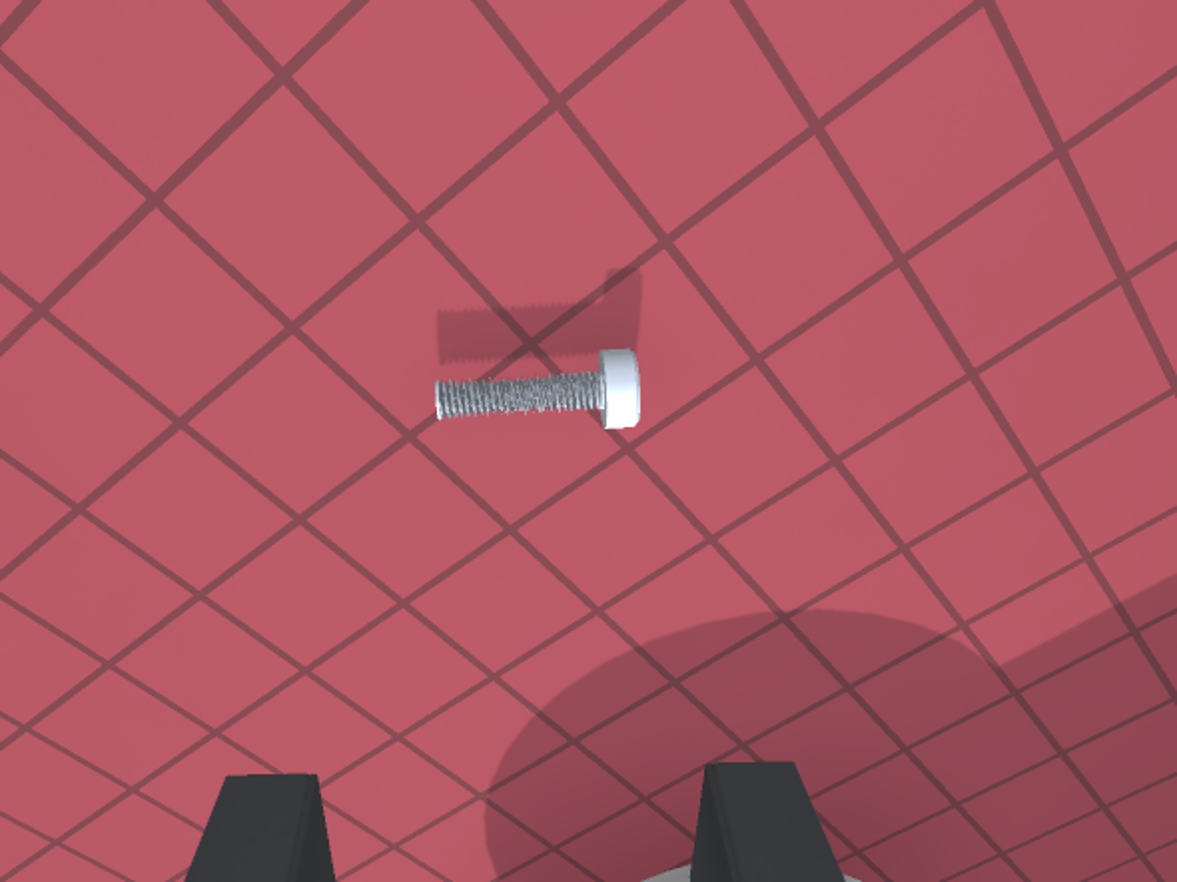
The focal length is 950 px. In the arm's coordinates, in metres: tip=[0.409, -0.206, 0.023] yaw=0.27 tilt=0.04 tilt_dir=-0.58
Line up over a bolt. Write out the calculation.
Bolt: at (569, 392)
Going straight down, the gripper lands at: (496, 409)
Gap right in the image ≈ 0.014 m
Gap up in the image ≈ 0.005 m
Image right, in the arm's axes = (cos(yaw), sin(yaw)) = (cos(0.27), sin(0.27)) = (0.964, 0.267)
Image up, in the arm's axes = (-sin(yaw), cos(yaw)) = (-0.267, 0.964)
Move = gap right × image right + gap up × image up = 0.014 × (0.964, 0.267) + 0.005 × (-0.267, 0.964) = (0.012, 0.009) m
New position = tip + move = (0.409, -0.206) + (0.012, 0.009) = (0.421, -0.197) m
Length of the move = √(0.012² + 0.009²) = 0.015 m
Already lined up (within 0.02 m)? 0.015 < 0.02, so yes
